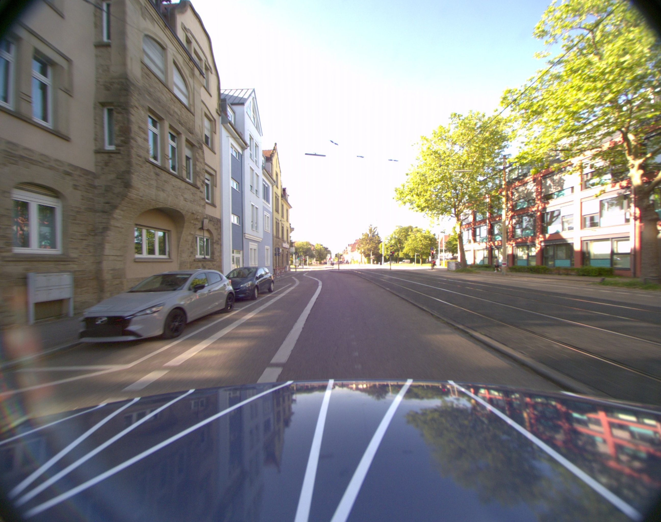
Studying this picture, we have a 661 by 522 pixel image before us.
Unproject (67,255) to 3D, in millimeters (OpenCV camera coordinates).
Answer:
(-7894, -239, 6926)

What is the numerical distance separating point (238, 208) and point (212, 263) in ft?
18.8

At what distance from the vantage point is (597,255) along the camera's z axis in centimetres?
1884

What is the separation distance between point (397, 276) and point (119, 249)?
1759 cm

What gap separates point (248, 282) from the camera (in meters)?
10.0

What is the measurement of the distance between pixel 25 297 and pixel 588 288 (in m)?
22.6

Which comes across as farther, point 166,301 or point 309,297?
point 309,297

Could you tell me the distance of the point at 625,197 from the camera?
1659 centimetres

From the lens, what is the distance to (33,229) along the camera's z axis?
6359mm

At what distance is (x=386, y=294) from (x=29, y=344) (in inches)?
429

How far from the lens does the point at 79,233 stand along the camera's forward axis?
7.24 metres

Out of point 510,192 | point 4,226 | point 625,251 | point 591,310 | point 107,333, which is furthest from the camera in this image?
point 510,192

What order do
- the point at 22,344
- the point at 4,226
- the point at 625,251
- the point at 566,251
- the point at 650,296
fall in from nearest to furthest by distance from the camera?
the point at 22,344 < the point at 4,226 < the point at 650,296 < the point at 625,251 < the point at 566,251

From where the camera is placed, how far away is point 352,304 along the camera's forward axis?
879cm

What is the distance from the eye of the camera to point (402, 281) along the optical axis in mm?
15787

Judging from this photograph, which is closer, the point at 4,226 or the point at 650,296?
the point at 4,226

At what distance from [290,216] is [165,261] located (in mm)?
31692

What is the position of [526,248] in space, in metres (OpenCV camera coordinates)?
(21.71, -1.63, 25.93)

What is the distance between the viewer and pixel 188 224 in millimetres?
11374

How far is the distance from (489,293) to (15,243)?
15.8 m

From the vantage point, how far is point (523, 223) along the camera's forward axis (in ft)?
84.4

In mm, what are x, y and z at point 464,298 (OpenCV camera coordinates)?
(4973, 1295, 8735)

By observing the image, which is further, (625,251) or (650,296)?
(625,251)
